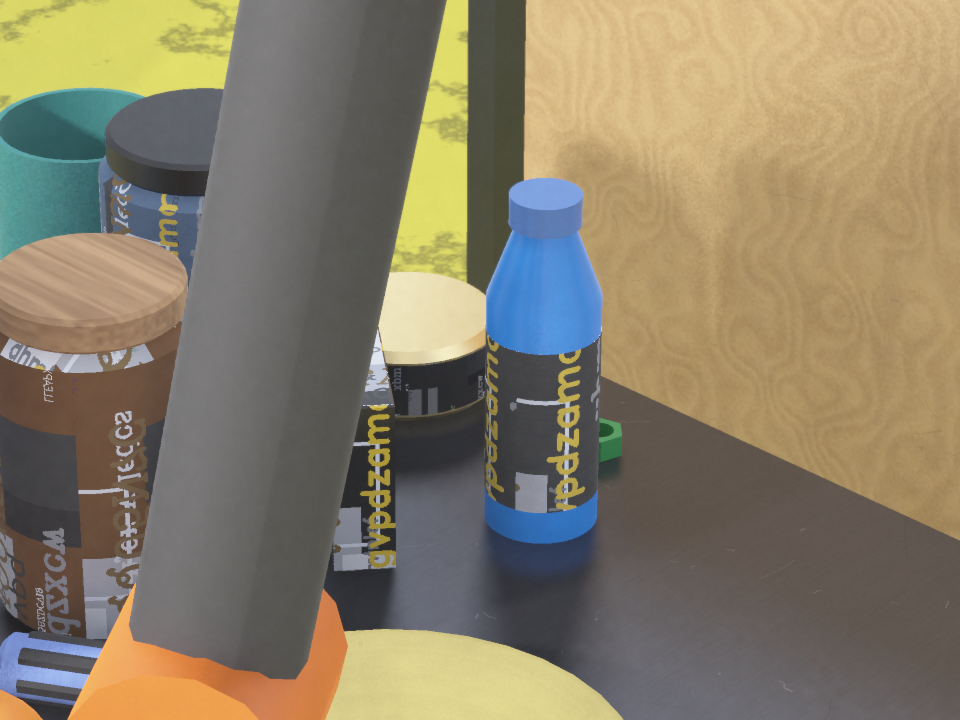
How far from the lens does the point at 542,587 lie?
4.746ft

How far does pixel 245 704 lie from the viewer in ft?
3.37

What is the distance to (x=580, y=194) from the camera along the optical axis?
1.42 meters

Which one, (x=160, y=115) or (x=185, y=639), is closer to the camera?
(x=185, y=639)

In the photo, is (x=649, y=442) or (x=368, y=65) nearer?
(x=368, y=65)

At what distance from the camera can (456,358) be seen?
1.55 meters

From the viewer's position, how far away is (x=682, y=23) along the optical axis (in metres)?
1.80

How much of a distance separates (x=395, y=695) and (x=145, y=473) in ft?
0.43

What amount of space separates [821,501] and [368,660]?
0.798 feet

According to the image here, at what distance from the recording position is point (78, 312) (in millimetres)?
1342

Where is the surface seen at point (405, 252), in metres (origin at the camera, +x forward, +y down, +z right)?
(3.394, -0.104, -0.072)

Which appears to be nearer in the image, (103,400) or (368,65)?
(368,65)

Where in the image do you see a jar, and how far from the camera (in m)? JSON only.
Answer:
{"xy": [81, 421], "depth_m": 1.352}

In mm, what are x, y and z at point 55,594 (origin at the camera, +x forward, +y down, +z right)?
(1392, 93, -168)

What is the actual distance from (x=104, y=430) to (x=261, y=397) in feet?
1.23

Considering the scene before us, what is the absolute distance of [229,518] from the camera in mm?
1009

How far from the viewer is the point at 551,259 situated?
4.666 ft

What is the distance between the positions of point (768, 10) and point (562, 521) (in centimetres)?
38.7
